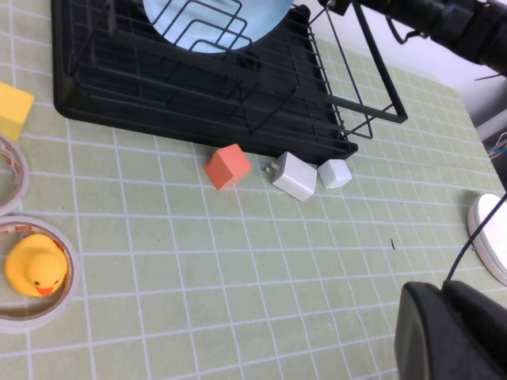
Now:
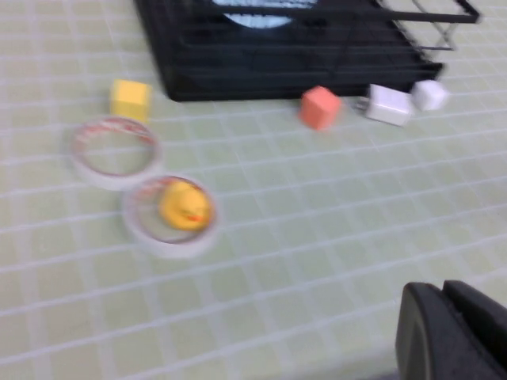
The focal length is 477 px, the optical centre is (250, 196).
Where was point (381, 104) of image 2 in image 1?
[290, 177]
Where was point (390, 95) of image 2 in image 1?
[301, 169]
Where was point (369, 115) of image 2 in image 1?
[276, 183]
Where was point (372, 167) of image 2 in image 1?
[264, 243]
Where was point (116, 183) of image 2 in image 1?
out of view
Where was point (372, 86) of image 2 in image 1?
[287, 155]
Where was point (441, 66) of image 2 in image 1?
[356, 148]
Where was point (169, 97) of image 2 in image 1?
[59, 110]
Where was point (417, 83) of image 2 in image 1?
[329, 160]
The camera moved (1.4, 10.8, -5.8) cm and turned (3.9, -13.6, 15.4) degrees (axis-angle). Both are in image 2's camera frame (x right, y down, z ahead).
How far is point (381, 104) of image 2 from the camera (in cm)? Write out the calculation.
Match in image 1: (290, 177)
Lens distortion: small
Corrected for the turn = (290, 177) rotated by (-3.9, 13.6, -15.4) degrees = (405, 183)
Disparity in y = 183 - 104 = 79 px
Pixels from centre = 183 - 196 = -13 px
Depth = (focal length * move down - pixels from centre * move ahead) / disparity = (477 * 10.8 - (-13) * (-5.8)) / 79 = (5151.6 - 75.4) / 79 = 5076.2 / 79 = 64.3 cm
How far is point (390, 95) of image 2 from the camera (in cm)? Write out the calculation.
Match in image 1: (301, 169)
Lens distortion: small
Corrected for the turn = (301, 169) rotated by (-3.9, 13.6, -15.4) degrees = (414, 172)
Disparity in y = 172 - 95 = 77 px
Pixels from centre = 172 - 196 = -24 px
Depth = (focal length * move down - pixels from centre * move ahead) / disparity = (477 * 10.8 - (-24) * (-5.8)) / 77 = (5151.6 - 139.2) / 77 = 5012.4 / 77 = 65.1 cm
